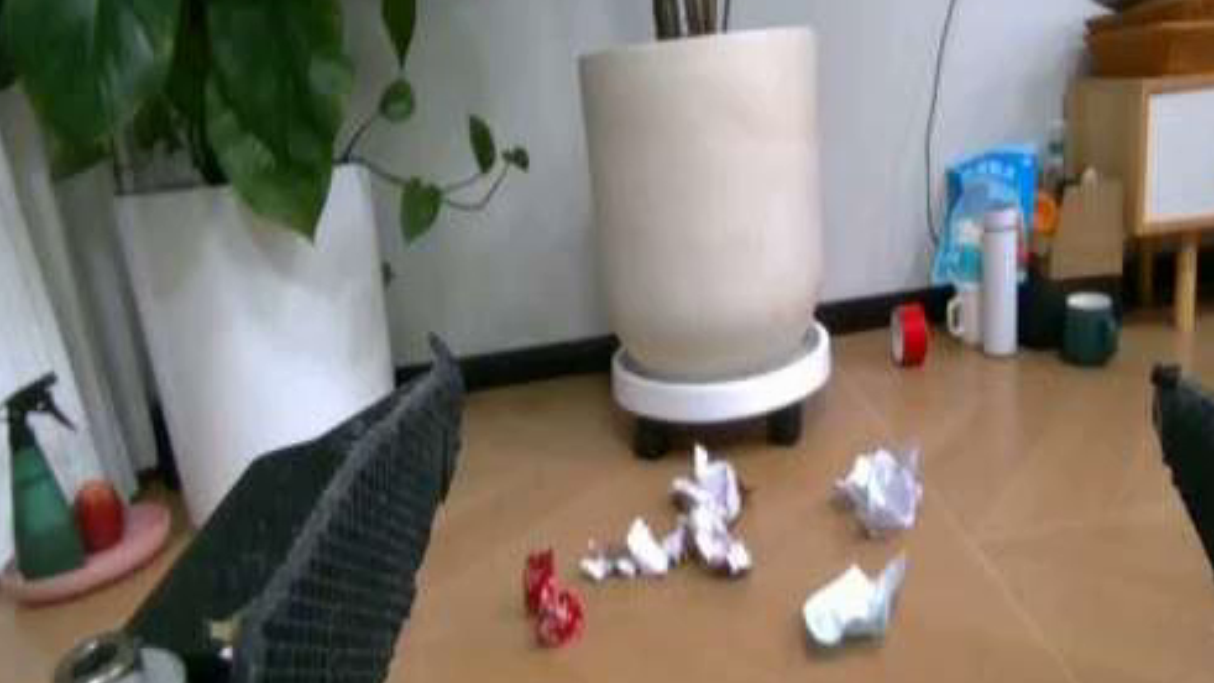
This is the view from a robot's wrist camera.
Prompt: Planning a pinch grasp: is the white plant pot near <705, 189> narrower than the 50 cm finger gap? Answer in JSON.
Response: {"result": true}

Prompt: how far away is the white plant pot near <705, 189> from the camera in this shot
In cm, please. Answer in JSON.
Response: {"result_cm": 119.6}

